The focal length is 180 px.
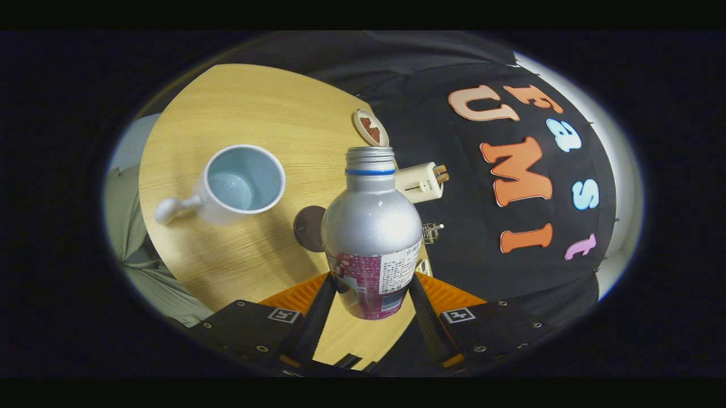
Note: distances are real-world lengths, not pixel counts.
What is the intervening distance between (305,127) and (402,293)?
15.46 inches

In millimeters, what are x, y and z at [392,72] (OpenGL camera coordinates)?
(127, 811, -686)

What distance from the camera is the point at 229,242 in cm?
16.6

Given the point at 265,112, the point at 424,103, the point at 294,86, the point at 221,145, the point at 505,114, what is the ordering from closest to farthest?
the point at 221,145 < the point at 265,112 < the point at 294,86 < the point at 505,114 < the point at 424,103

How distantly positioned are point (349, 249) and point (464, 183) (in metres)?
0.740

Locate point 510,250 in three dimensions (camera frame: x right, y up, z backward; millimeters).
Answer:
(635, -224, -604)

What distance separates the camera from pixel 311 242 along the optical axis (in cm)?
28.3

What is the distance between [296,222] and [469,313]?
26.3 centimetres

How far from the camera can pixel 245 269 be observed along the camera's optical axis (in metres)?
0.172

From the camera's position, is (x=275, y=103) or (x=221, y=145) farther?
(x=275, y=103)

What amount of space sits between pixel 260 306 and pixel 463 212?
78.9cm

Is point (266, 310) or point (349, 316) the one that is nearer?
point (266, 310)

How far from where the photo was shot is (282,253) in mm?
229

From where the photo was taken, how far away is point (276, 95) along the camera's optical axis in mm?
286

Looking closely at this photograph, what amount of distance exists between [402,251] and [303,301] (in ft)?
0.238

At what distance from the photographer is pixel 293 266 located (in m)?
0.235

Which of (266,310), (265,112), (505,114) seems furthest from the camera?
(505,114)

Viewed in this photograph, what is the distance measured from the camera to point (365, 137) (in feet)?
1.827

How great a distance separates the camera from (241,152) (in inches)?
5.27

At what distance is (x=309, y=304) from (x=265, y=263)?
0.146 m

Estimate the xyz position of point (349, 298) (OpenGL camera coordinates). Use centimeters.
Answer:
(-1.5, -8.3, -12.7)

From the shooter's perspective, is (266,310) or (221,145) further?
(221,145)

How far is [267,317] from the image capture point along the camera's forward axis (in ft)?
0.205
